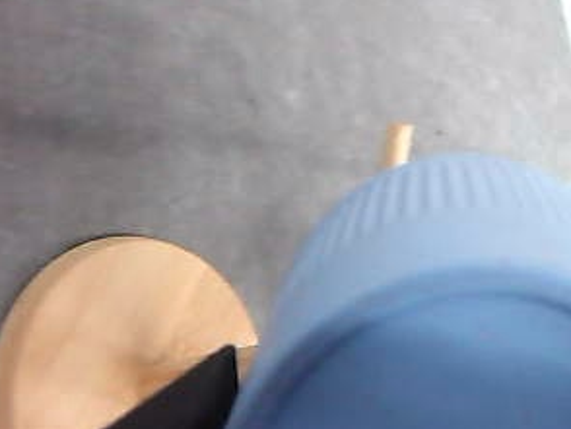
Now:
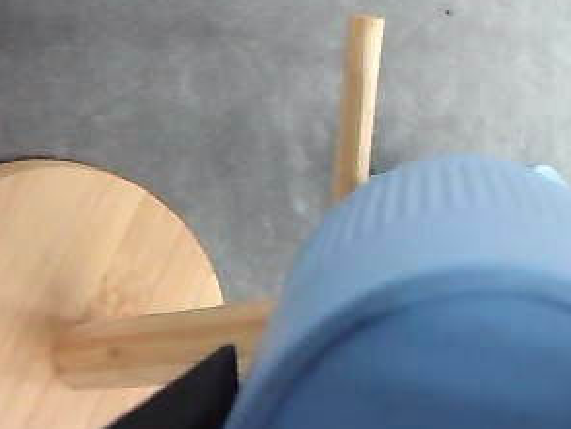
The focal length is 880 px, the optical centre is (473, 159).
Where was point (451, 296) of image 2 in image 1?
moved
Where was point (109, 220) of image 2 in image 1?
[181, 285]
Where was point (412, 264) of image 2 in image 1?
moved
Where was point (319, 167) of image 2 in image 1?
hidden
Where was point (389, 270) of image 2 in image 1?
moved
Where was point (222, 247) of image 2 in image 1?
[259, 316]
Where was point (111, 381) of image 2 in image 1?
hidden
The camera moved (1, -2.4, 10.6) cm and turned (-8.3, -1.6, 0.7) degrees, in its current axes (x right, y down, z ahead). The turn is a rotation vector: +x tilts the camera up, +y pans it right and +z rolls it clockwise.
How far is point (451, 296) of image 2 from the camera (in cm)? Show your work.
In image 1: it moved, so can't triangulate
Estimated depth ≈ 8.8 cm
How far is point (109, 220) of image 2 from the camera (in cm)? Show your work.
In image 1: (181, 285)
Lens distortion: small
Without the rotation = (181, 285) rotated by (8.3, 1.6, -0.7) degrees = (212, 159)
Parallax in x = 212 - 109 = 103 px
Pixels from centre = 212 - 473 = -261 px
Depth = (focal length * move right - pixels from centre * move ahead) / parallax = (880 * 1 - (-261) * 10.6) / 103 = (880 - (-2766.6)) / 103 = 3646.6 / 103 = 35.4 cm
